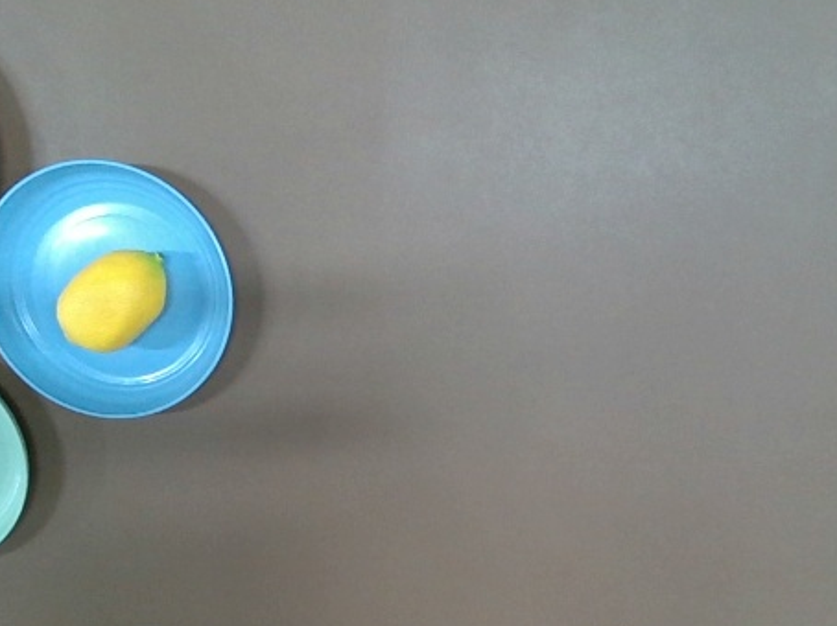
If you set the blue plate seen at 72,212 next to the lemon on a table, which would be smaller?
lemon
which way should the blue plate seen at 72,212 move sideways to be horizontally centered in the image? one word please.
right
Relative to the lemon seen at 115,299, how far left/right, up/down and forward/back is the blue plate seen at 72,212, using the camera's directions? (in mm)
left by 51, then up by 72, then forward by 38
